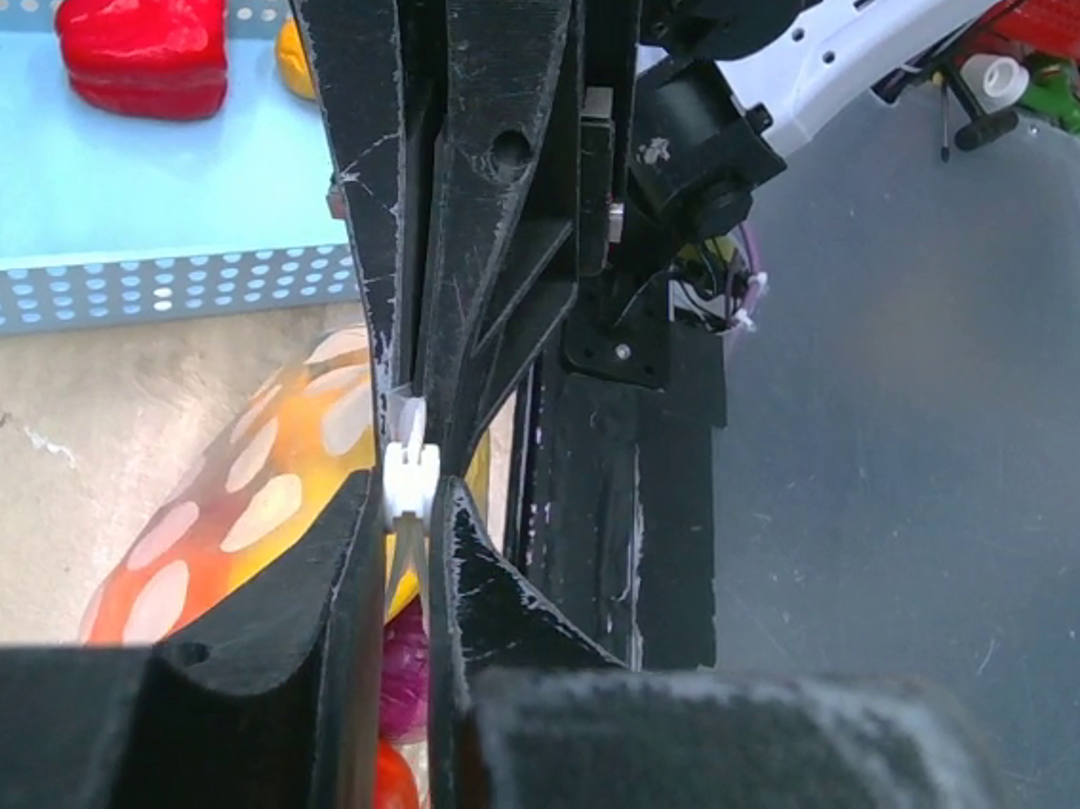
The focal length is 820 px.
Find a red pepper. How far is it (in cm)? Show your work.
Location: (141, 40)
Edge pixels: (59, 40), (225, 40)
Size in pixels = 225 − 59 = 166 px
Actual size ≈ 8.4 cm
Depth = focal length × actual size / size in pixels = 820 × 8.4 / 166 = 41.5 cm
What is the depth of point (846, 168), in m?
0.652
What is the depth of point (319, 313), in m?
0.458
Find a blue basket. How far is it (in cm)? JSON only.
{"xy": [111, 267], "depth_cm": 35.1}
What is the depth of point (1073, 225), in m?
0.724
